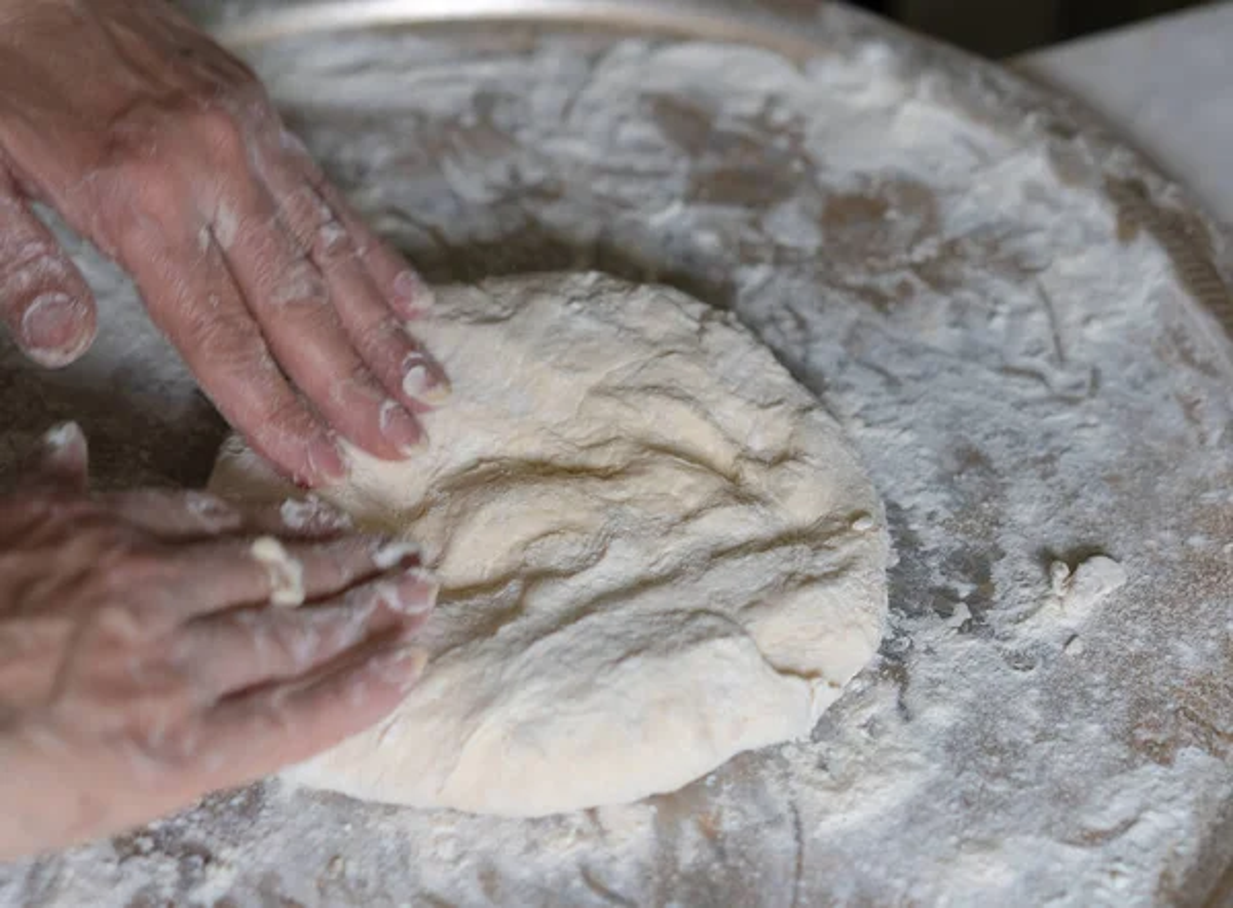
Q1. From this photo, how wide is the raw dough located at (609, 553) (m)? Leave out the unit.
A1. 0.182

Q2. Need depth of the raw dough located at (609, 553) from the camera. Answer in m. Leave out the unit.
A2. 0.519

